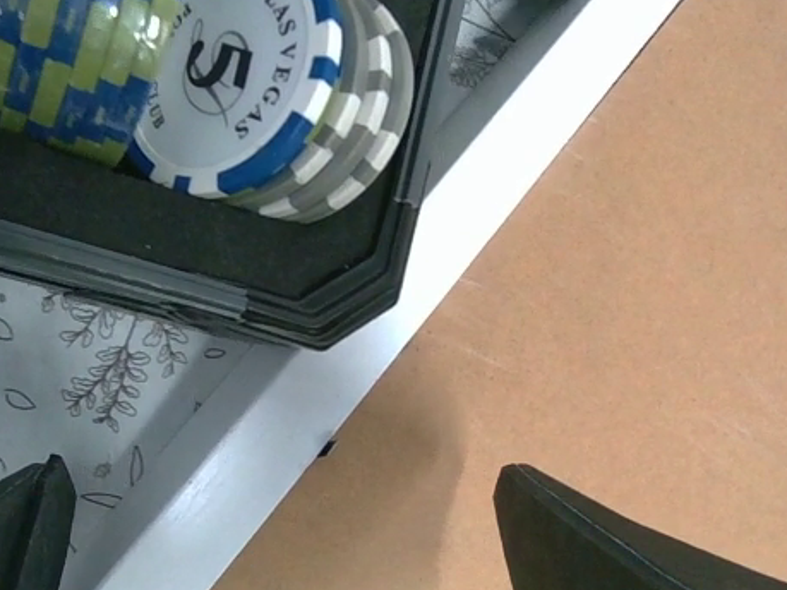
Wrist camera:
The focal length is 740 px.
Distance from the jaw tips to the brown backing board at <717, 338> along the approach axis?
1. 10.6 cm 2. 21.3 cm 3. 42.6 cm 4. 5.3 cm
4
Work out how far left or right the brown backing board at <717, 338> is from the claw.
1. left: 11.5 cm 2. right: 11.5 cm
2
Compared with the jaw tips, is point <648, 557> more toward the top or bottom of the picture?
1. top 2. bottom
2
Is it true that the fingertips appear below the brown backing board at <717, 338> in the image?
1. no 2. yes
2
